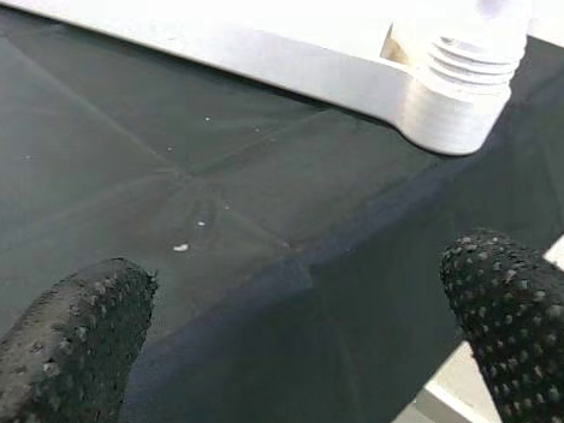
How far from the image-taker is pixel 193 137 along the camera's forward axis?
289 millimetres

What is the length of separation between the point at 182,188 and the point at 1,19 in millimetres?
237

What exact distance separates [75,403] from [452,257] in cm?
7.3

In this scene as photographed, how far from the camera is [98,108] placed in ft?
0.973

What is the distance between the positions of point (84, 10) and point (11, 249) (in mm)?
233

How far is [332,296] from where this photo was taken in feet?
0.779

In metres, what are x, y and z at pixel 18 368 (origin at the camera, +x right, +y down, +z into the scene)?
(-0.032, 0.019, 0.059)

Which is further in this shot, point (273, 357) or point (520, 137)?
point (520, 137)

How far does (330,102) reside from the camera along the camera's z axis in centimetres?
34.6

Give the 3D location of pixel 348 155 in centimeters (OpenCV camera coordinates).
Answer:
(3.9, -3.3, 29.8)

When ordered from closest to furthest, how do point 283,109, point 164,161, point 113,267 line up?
1. point 113,267
2. point 164,161
3. point 283,109

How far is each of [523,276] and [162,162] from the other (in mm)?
215

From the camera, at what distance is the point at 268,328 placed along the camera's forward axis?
20.9 centimetres

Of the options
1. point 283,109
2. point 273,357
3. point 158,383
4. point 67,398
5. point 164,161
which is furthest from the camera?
point 283,109

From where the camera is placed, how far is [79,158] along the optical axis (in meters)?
0.257

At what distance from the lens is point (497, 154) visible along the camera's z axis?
34.6 cm

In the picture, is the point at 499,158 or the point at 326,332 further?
the point at 499,158

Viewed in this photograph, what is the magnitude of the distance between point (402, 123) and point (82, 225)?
21.1cm

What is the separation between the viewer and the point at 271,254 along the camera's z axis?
225 mm

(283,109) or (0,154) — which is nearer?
(0,154)

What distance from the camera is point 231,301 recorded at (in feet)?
0.660

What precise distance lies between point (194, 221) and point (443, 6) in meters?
0.193

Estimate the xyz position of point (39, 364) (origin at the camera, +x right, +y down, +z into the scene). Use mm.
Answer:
(-30, 19, 59)
